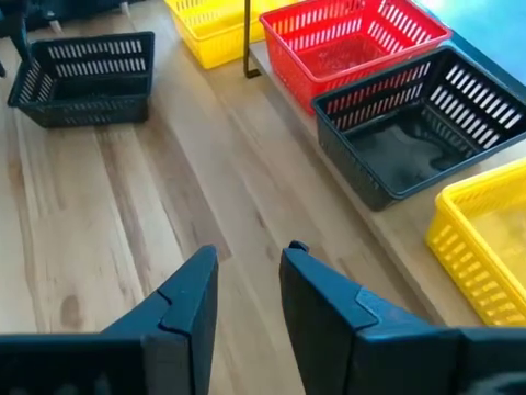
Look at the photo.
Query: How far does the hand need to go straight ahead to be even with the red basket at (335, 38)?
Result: approximately 0.378 metres
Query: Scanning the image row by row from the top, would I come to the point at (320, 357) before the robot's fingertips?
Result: no
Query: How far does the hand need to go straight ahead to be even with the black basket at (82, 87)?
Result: approximately 0.392 metres
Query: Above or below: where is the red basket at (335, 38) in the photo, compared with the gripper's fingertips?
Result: above
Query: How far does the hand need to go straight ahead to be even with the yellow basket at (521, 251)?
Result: approximately 0.152 metres
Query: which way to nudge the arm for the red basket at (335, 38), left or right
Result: right
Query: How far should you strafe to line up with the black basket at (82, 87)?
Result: left by 0.187 metres
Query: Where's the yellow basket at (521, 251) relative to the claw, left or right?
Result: right
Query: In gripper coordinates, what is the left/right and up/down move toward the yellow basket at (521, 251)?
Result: right by 0.230 metres, down by 0.081 metres
